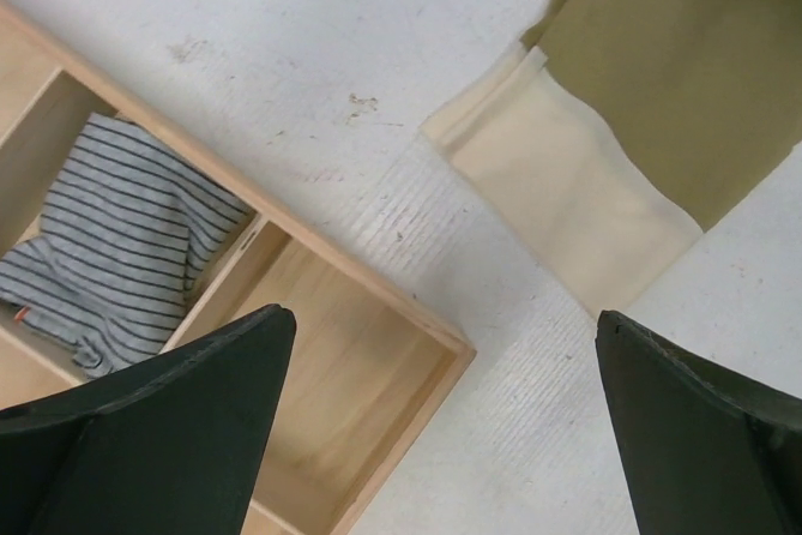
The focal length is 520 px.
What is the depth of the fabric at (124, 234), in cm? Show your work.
True size ≈ 10.0 cm
Edges: (54, 338), (178, 157)
Size in the image = √((178 - 54)² + (338 - 157)²) = 219 px
Depth = focal length × true size / size in the image = 520 × 10.0 / 219 = 23.7 cm
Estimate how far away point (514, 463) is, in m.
0.287
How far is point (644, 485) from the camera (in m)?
0.110
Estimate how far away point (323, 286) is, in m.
0.277
